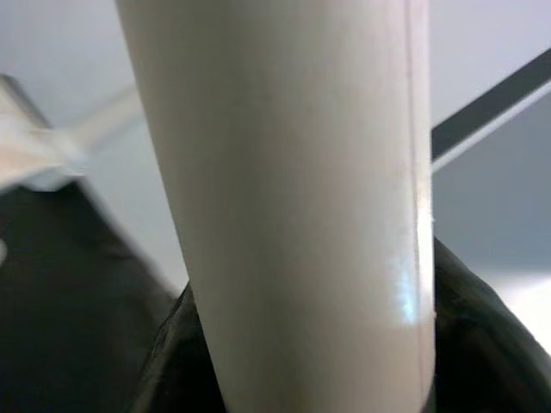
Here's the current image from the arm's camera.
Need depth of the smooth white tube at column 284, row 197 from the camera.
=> 5.5 cm
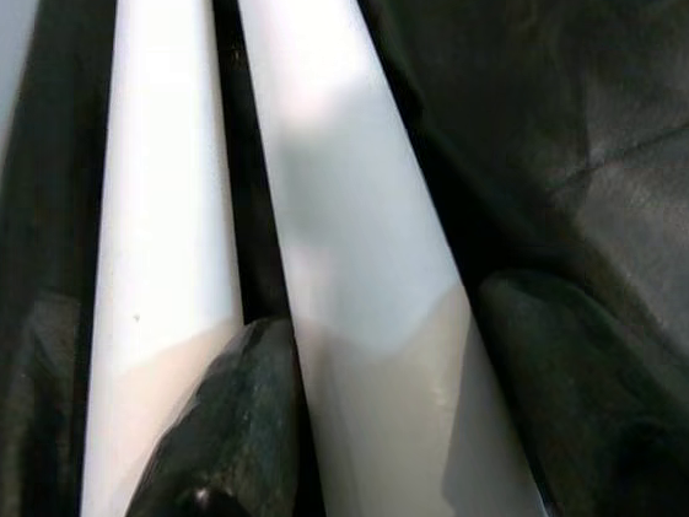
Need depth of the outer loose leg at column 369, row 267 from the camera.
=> 9.8 cm
